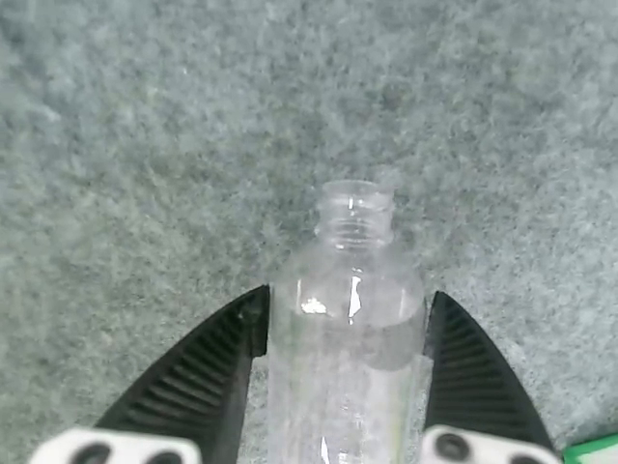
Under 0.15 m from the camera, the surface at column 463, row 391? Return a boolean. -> True
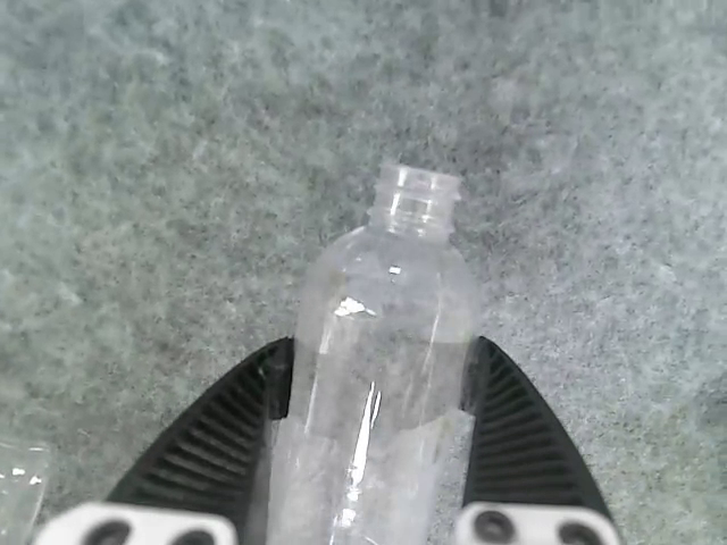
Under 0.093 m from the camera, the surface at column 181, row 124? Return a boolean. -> False
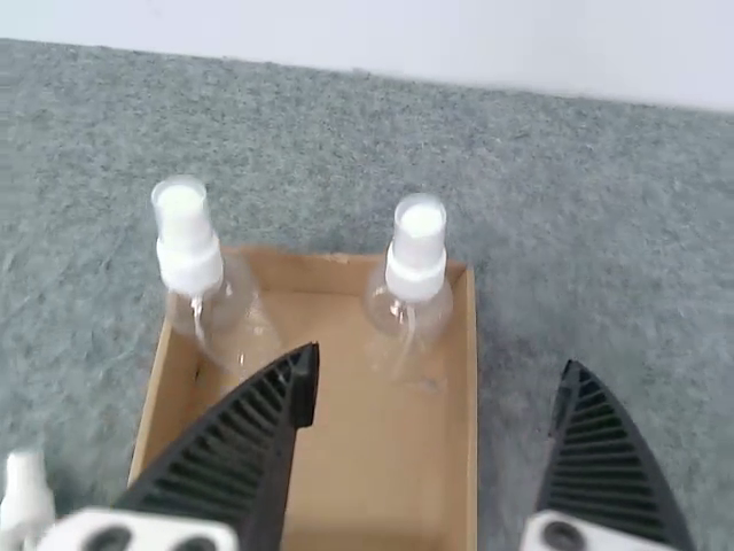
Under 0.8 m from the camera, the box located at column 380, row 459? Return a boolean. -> True
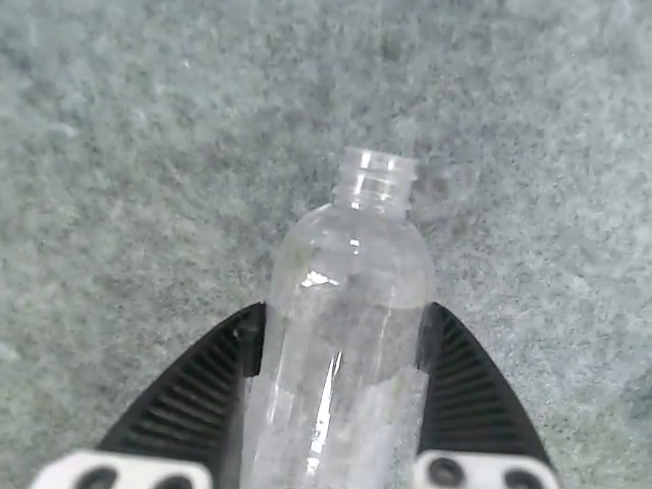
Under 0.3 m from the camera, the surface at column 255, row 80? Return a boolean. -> True
